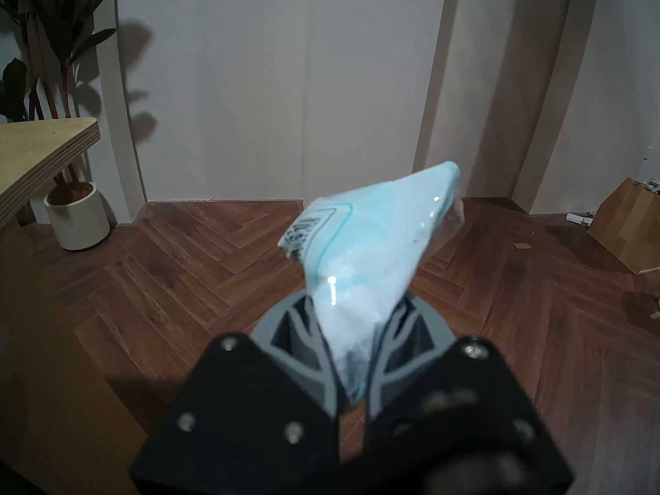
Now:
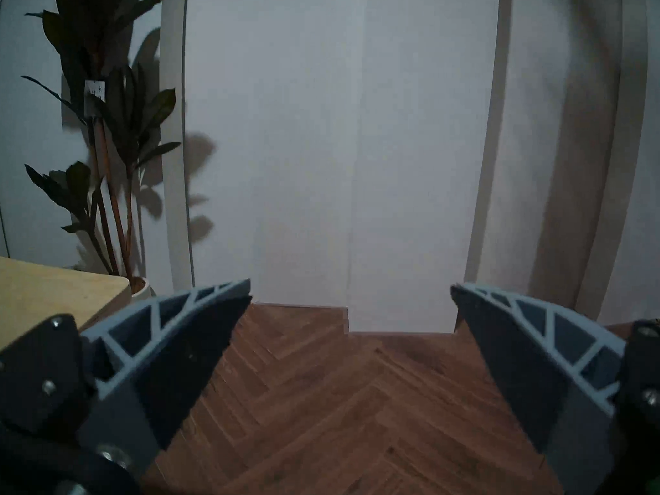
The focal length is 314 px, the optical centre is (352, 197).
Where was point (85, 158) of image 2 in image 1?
[19, 57]
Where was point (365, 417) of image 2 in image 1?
hidden
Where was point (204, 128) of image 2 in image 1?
[139, 15]
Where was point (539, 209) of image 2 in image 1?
[485, 103]
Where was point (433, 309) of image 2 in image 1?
hidden
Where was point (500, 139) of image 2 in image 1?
[453, 30]
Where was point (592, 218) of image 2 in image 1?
[533, 115]
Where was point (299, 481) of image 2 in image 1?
hidden
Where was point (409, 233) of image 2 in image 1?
[362, 122]
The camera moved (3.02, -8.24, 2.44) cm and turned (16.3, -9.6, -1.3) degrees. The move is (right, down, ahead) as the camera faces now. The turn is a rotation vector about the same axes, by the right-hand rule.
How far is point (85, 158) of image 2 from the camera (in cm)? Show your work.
In image 1: (19, 57)
Lens distortion: too large to triangulate
Estimated depth ≈ 118.6 cm
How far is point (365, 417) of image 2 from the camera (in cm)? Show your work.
In image 1: hidden, so can't triangulate
Estimated depth ≈ 95.7 cm
